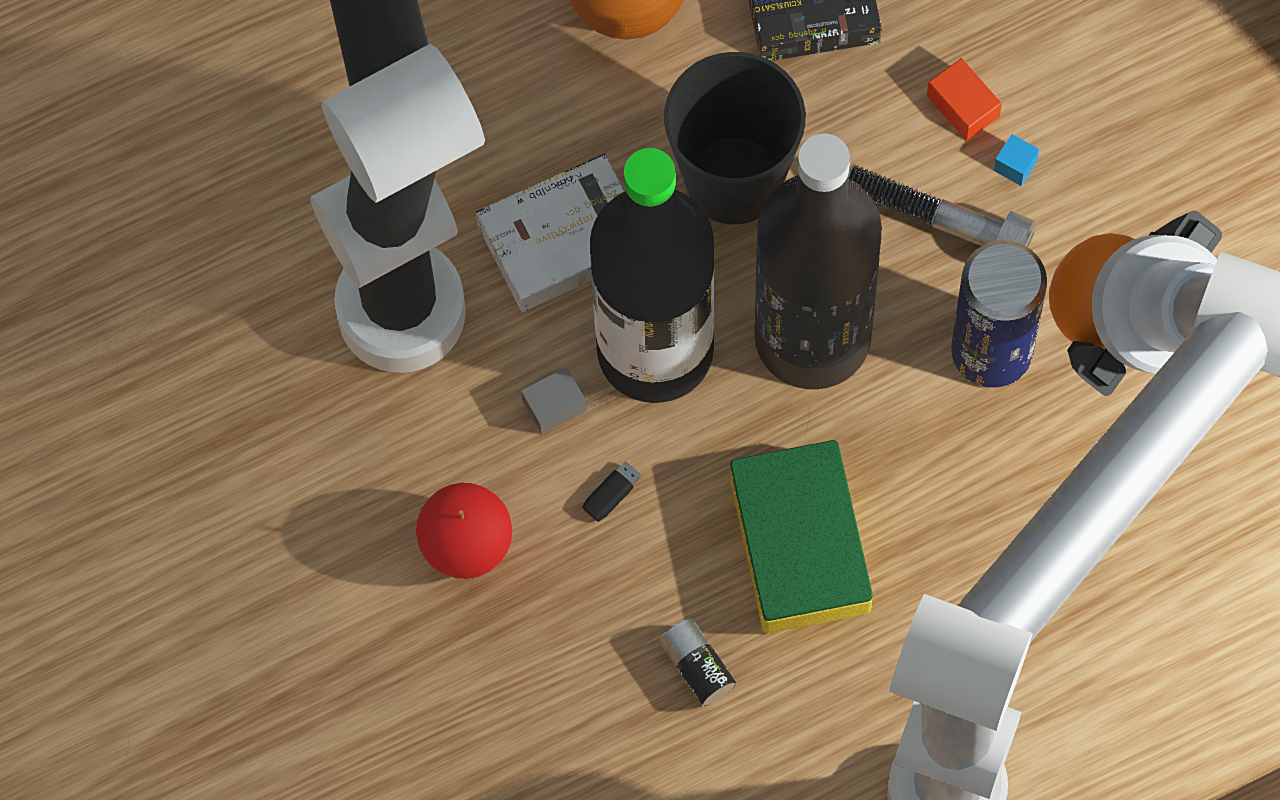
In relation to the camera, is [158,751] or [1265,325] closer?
[1265,325]

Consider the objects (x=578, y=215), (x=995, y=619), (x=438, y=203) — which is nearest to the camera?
(x=995, y=619)

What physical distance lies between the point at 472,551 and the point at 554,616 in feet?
0.248

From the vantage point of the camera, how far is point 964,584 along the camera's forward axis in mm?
2873

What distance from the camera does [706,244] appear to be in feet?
8.997

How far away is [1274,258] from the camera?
2.944 meters

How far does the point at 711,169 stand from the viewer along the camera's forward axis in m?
2.966

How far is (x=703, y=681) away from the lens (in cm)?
282.9

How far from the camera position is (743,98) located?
2.927 metres

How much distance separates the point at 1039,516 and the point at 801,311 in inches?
14.84

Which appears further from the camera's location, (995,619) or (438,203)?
(438,203)

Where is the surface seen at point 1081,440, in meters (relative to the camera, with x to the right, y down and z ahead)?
(0.284, 0.026, 2.904)

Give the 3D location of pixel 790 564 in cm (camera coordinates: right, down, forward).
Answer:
(9.5, 10.4, 284.3)

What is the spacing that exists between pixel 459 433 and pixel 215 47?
1.046 ft

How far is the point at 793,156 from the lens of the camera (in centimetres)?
287.0

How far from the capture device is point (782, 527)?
2.851 m

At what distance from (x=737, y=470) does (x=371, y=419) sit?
0.243m

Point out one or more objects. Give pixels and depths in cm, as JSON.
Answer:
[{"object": "bottle", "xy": [653, 284], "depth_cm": 273.0}, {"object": "cup", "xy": [734, 132], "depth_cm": 296.7}]
